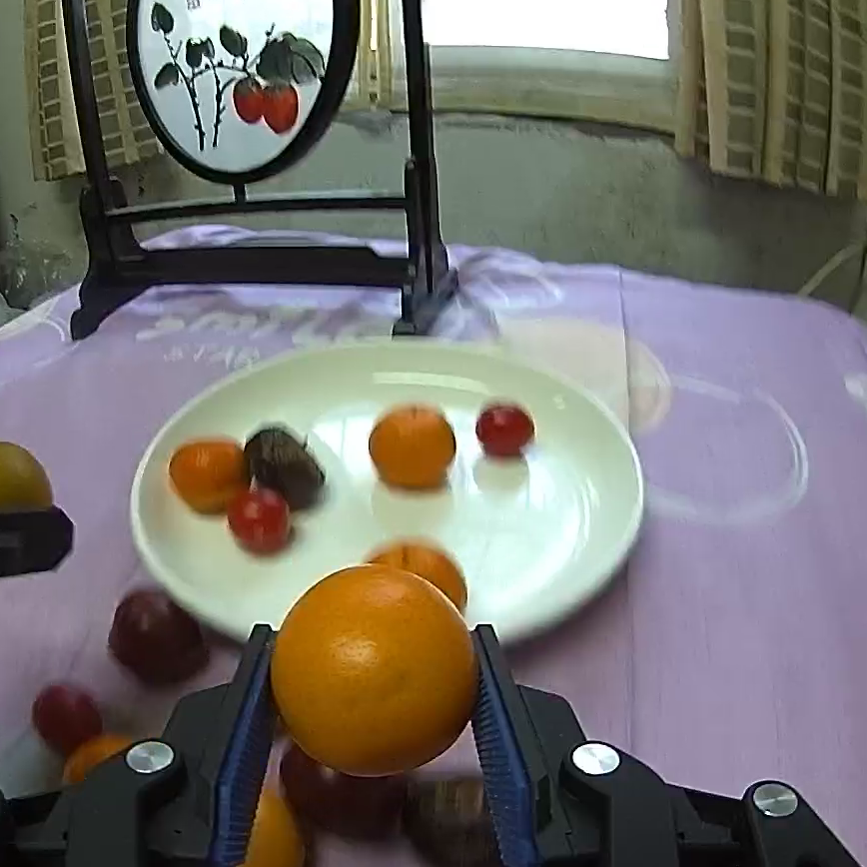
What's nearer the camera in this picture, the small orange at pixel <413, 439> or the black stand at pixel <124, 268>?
The small orange.
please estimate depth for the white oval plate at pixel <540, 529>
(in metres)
0.29 metres.
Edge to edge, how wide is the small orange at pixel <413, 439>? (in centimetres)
4 centimetres.
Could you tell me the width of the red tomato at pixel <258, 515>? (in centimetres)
3 centimetres.
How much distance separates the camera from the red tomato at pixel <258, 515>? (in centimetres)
28 centimetres.
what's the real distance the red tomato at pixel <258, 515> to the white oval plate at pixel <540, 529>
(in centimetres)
14 centimetres.
